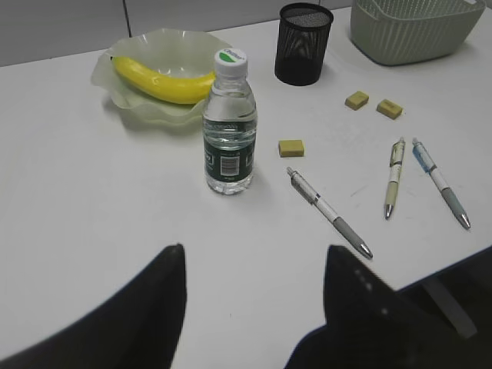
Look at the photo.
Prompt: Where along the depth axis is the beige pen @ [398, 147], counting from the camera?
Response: around 516 millimetres

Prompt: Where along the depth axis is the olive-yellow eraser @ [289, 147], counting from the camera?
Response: around 499 millimetres

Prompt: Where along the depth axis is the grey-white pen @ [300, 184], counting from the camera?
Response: around 463 millimetres

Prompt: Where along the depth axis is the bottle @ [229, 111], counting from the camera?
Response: around 368 millimetres

